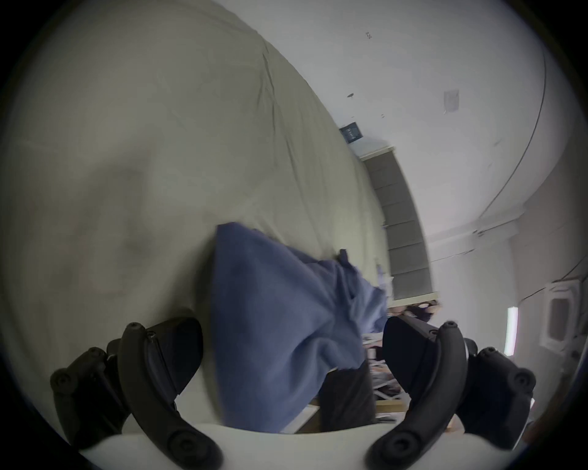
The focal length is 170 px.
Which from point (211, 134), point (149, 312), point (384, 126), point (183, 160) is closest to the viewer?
point (149, 312)

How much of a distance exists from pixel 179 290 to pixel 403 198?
1323 mm

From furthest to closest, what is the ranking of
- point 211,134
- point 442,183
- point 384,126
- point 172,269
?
point 442,183 → point 384,126 → point 211,134 → point 172,269

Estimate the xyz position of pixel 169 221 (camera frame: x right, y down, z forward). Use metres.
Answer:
(-0.085, -0.010, 0.098)

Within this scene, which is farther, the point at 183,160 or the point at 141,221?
the point at 183,160

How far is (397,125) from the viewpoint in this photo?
105.4 centimetres

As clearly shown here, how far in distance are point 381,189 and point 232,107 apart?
1225 millimetres

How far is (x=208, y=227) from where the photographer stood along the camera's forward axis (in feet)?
0.411

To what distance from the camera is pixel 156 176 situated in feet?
0.304

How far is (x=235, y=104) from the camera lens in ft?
0.596

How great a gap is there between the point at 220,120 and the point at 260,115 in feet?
0.315

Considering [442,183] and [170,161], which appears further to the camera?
[442,183]

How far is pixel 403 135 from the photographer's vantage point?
3.741 ft

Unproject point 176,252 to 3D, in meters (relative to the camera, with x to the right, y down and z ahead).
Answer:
(-0.078, 0.011, 0.099)

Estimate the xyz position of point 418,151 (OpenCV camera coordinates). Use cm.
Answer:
(121.3, -83.0, 129.1)

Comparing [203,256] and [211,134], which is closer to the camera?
[203,256]

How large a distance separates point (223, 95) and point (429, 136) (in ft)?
5.812

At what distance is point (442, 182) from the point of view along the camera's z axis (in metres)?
1.438

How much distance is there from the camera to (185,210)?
111 millimetres

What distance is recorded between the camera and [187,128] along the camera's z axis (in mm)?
118

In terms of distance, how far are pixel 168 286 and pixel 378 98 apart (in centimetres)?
138.6

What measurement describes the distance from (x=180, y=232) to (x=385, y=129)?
1.548 meters

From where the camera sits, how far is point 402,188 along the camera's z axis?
108.5 cm
